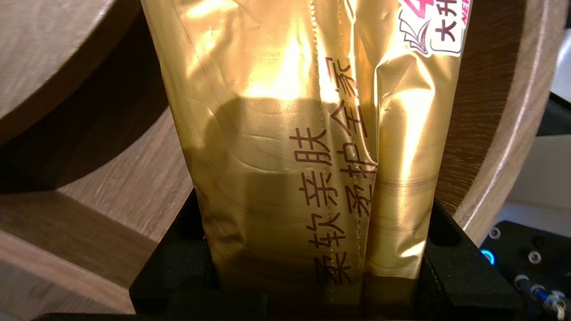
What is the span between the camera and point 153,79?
20.7cm

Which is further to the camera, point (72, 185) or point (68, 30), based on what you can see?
point (72, 185)

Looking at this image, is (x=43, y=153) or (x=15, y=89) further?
(x=43, y=153)

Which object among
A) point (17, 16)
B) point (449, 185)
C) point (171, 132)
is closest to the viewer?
point (17, 16)

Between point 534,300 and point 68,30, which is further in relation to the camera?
point 534,300

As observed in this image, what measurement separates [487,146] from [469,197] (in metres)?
0.028

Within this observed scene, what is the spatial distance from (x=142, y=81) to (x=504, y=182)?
23.2 cm

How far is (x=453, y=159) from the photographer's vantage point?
16.4cm

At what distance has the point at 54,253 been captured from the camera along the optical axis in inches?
5.98

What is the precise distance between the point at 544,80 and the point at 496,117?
0.027m

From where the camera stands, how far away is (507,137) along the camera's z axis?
0.475ft

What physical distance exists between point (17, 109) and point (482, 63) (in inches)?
8.60

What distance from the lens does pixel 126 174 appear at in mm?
213

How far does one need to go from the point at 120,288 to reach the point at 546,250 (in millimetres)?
346

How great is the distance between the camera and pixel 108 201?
21.3 centimetres

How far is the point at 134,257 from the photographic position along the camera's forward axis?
0.187 meters

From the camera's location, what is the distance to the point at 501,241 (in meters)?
0.266

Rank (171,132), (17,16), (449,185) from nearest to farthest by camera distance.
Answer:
1. (17,16)
2. (449,185)
3. (171,132)

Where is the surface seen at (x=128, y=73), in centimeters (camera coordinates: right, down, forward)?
(-11.1, -6.3, 20.4)

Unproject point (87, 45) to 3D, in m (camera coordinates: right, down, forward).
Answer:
(-0.074, -0.044, 0.108)

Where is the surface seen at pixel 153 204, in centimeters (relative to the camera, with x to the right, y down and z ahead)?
(-10.0, 3.1, 21.9)

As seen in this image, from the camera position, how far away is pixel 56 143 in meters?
0.204

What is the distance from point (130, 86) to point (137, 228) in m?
0.105
